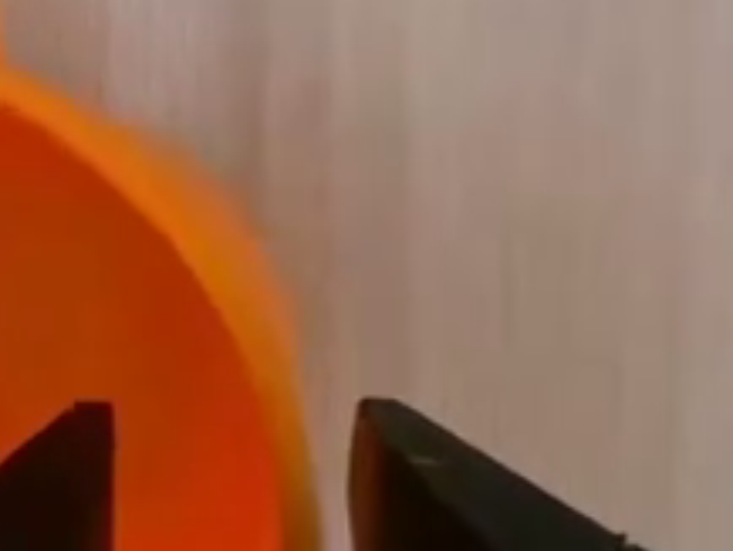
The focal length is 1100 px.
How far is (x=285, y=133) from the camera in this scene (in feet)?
0.596

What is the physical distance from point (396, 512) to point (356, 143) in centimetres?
9.9

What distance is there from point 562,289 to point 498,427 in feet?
0.084

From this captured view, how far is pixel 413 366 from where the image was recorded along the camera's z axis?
0.187 metres

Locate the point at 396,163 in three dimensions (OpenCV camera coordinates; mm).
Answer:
(4, -18, 184)

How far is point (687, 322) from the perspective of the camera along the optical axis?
0.202 metres

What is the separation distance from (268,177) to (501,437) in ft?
0.192

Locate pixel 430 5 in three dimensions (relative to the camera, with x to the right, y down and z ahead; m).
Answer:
(0.010, -0.044, 0.183)

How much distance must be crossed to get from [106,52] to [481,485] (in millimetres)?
119

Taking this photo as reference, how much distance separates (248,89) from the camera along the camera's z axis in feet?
0.594

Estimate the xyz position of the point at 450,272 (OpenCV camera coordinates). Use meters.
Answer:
(0.013, -0.001, 0.187)

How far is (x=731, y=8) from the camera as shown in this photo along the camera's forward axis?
20.3 cm

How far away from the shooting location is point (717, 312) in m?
0.206

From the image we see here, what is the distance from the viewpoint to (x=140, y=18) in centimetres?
17.9

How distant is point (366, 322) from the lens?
0.185 metres

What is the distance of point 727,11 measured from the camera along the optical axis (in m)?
0.202
